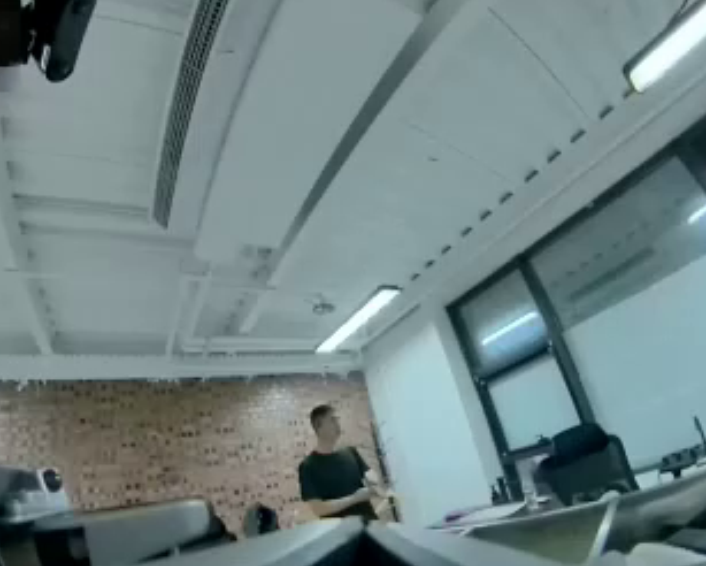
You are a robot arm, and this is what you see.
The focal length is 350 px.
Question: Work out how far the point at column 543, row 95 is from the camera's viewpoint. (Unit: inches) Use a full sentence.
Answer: The point at column 543, row 95 has a depth from the camera of 81.5 in.

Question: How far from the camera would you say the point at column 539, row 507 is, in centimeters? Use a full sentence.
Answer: The point at column 539, row 507 is at a depth of 154.5 cm.

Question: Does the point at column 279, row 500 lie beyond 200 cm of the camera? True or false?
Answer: True

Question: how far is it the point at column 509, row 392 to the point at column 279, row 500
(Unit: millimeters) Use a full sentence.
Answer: The Euclidean distance from the point at column 509, row 392 to the point at column 279, row 500 measures 2634 mm.

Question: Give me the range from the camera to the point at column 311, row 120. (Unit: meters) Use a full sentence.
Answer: From where the picture was taken, the point at column 311, row 120 is about 1.537 m away.

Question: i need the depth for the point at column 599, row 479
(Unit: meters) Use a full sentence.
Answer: From where the picture was taken, the point at column 599, row 479 is about 1.466 m away.

